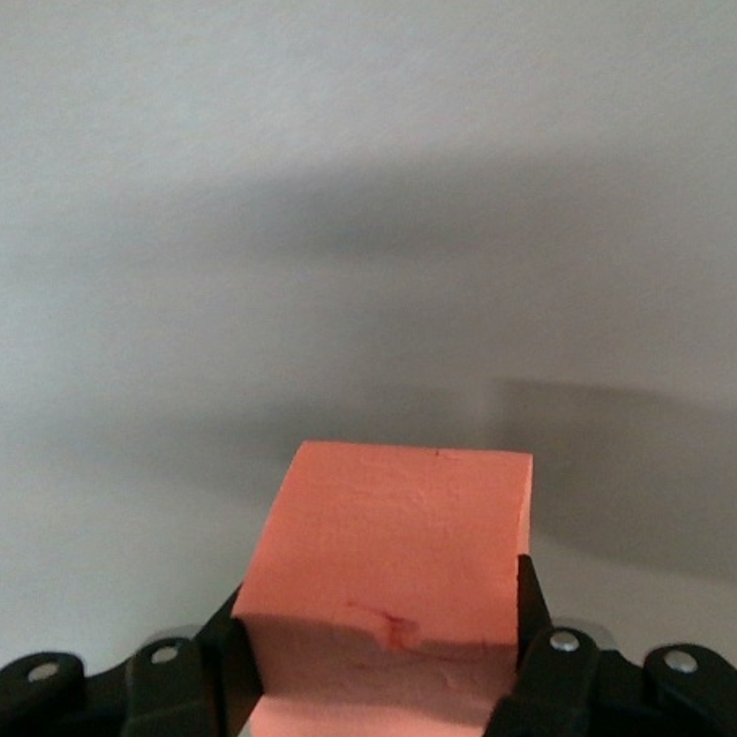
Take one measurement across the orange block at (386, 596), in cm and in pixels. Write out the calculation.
Actual size ≈ 6.1 cm
Endpoints: (241, 588), (516, 604)
Size in pixels = √((516 - 241)² + (604 - 588)²) = 275 px
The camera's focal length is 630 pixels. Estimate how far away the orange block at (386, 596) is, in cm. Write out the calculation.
Depth = focal length × actual size / size in pixels = 630 × 6.1 / 275 = 14.0 cm
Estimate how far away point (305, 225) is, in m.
0.238
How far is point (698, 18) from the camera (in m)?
0.171
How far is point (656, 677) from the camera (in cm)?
10.7
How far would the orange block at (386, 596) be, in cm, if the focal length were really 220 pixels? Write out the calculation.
Depth = focal length × actual size / size in pixels = 220 × 6.1 / 275 = 4.9 cm
